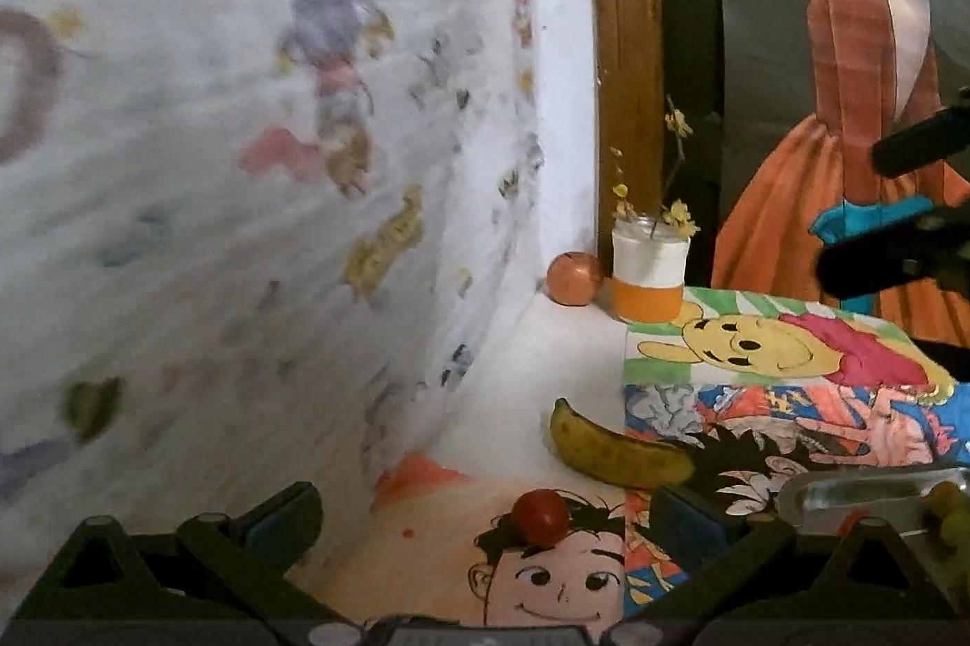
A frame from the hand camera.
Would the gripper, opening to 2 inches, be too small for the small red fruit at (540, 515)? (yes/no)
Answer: No.
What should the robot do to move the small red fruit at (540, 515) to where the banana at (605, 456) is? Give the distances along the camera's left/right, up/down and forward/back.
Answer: Right by 1.7 inches / up by 0.9 inches / forward by 1.8 inches.
